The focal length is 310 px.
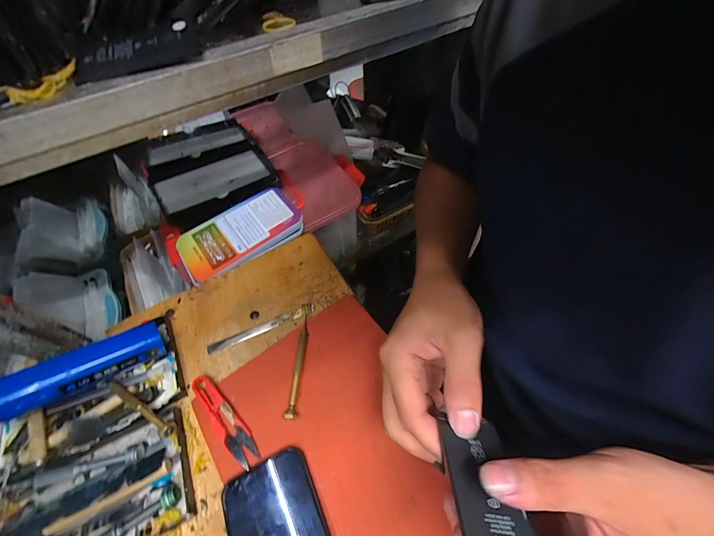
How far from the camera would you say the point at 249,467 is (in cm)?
27.5

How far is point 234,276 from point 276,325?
0.323 ft

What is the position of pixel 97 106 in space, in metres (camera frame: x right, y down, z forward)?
(-0.191, -0.118, 0.224)

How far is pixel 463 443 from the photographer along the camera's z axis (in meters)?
0.20

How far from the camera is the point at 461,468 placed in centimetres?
18.5

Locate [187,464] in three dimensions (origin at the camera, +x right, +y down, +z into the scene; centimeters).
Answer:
(-15.5, 18.0, 28.0)

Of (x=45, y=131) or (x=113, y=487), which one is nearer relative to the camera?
(x=45, y=131)

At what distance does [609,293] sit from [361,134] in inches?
21.77

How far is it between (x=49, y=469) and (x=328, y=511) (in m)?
0.25

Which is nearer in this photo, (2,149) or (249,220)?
(2,149)

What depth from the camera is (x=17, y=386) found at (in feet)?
0.87

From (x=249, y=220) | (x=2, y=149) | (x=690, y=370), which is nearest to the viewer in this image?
(x=690, y=370)

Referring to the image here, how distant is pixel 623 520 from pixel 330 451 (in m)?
0.21

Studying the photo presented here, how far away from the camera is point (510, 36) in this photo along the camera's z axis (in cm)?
21.8

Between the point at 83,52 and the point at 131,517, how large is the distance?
0.38 m

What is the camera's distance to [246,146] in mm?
541

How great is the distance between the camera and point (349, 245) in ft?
1.98

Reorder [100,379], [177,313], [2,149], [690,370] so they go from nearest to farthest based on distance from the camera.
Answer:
[690,370], [2,149], [100,379], [177,313]

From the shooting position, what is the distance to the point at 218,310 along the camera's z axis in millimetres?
377

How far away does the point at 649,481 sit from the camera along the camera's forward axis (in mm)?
156

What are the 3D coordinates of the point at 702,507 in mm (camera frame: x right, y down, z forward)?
(173, 120, 153)

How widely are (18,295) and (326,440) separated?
50.2 centimetres

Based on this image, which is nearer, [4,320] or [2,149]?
[2,149]
